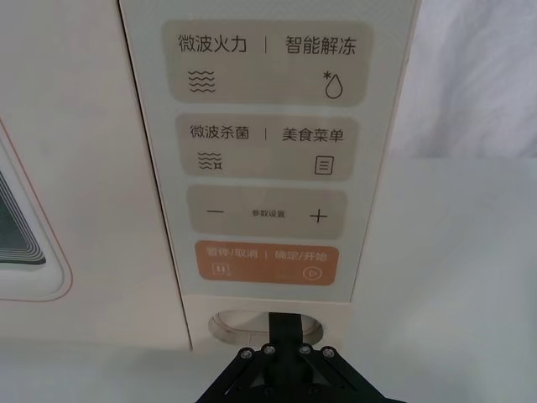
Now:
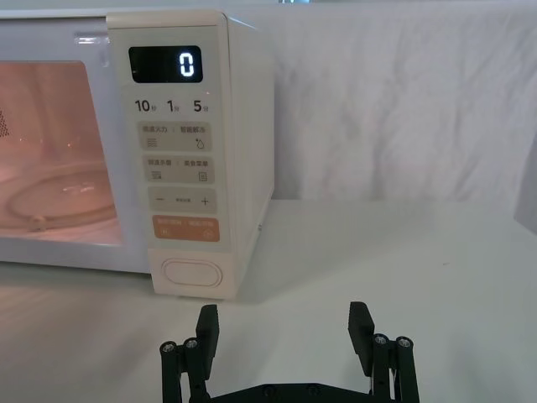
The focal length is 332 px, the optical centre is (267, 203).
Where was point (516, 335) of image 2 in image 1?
out of view
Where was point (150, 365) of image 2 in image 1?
out of view
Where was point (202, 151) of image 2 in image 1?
[335, 105]
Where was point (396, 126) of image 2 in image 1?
[483, 53]
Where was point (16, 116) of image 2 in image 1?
out of view
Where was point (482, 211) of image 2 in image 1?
out of view
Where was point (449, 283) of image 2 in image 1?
out of view
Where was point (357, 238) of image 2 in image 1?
[458, 221]
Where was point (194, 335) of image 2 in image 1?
out of view
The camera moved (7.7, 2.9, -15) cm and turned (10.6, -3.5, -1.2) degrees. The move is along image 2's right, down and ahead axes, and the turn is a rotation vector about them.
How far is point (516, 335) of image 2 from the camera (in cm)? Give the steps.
In image 1: out of view, so can't triangulate
Depth by eye ≈ 28.5 cm
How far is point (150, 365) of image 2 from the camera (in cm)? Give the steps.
In image 1: out of view, so can't triangulate
Depth by eye ≈ 25.7 cm
